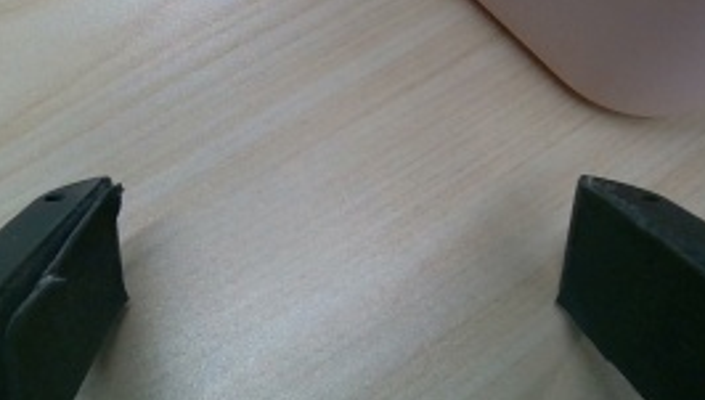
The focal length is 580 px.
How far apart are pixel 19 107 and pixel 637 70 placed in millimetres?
124

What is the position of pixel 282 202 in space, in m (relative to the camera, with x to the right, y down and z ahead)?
(-0.014, 0.000, 0.111)

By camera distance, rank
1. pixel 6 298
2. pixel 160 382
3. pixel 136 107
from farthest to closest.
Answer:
pixel 136 107 → pixel 160 382 → pixel 6 298

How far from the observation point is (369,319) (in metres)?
0.10

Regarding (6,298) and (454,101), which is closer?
(6,298)

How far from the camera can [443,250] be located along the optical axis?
0.363 ft

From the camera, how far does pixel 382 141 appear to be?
0.391ft

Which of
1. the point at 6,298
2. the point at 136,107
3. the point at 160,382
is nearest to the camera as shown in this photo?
the point at 6,298

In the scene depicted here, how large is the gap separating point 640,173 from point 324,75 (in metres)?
0.07

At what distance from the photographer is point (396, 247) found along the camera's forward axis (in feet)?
0.36

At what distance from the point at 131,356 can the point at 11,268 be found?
0.125ft

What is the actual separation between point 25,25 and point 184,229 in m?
0.07

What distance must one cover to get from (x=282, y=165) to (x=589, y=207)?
56mm

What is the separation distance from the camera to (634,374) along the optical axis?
0.08 meters

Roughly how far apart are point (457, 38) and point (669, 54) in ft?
0.14

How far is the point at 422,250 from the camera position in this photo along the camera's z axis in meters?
0.11

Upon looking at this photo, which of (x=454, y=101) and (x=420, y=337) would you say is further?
(x=454, y=101)

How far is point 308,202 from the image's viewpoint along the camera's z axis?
112 mm

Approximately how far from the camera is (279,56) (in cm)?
12.7

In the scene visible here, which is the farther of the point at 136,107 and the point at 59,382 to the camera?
the point at 136,107

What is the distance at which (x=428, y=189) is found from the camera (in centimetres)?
11.6

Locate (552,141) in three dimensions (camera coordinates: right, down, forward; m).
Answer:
(0.041, -0.012, 0.124)

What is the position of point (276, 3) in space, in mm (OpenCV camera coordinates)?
(-18, -47, 134)
